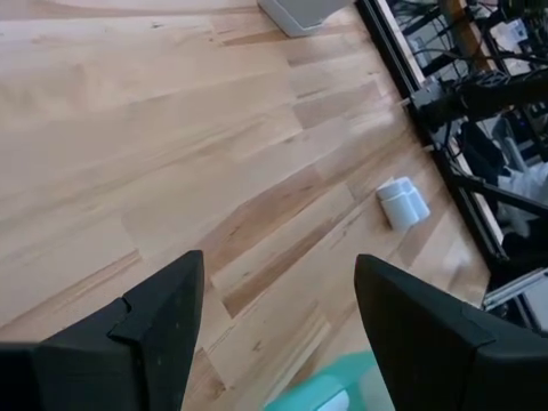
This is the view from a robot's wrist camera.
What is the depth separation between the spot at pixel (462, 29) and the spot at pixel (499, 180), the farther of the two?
It's 567 millimeters deeper.
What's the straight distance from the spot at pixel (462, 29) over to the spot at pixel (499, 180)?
approx 943 millimeters
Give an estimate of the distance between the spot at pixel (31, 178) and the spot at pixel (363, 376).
About 389 millimeters, straight-line.
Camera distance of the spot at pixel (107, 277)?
That's 277 millimeters.
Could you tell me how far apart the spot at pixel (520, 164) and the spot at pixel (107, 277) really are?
It comes to 2687 millimeters.
